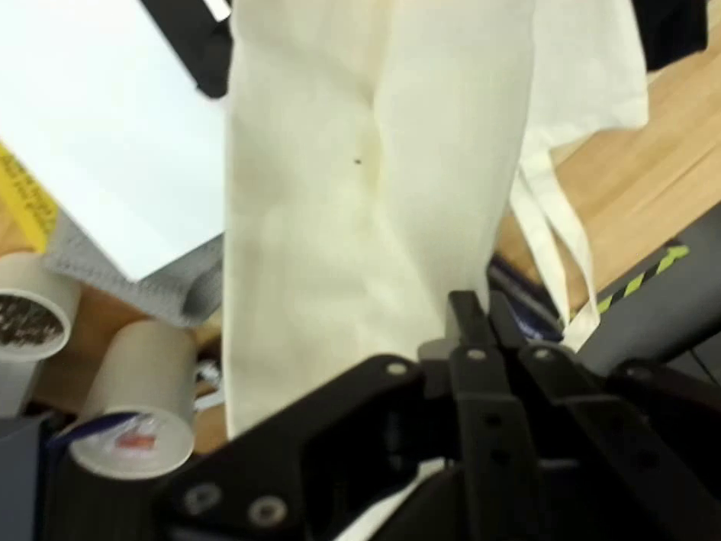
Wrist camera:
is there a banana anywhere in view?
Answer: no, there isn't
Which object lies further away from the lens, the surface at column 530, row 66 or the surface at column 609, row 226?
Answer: The surface at column 609, row 226
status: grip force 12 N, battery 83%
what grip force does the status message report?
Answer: the grip force is 12 N.
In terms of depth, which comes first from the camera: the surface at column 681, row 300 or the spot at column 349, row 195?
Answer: The spot at column 349, row 195
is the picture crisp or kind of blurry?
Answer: kind of blurry
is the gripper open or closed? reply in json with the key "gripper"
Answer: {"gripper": "closed"}
